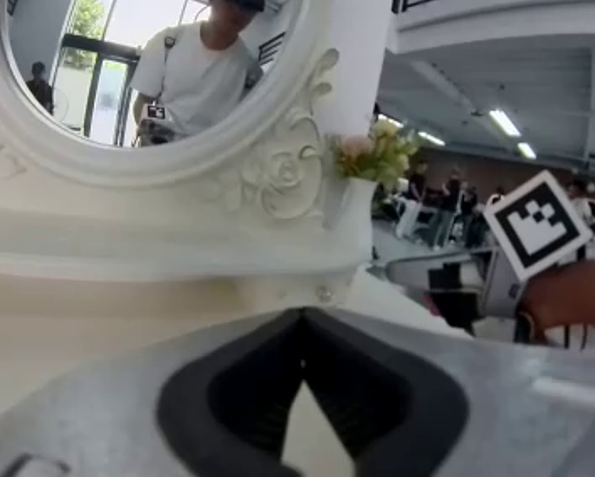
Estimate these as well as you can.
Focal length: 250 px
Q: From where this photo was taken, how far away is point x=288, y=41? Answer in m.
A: 0.321
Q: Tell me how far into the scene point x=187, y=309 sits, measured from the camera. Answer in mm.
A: 344
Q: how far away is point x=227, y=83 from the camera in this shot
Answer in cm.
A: 32.9
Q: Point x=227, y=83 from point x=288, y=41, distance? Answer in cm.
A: 12.0
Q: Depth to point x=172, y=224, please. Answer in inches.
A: 14.2
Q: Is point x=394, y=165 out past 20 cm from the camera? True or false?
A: True
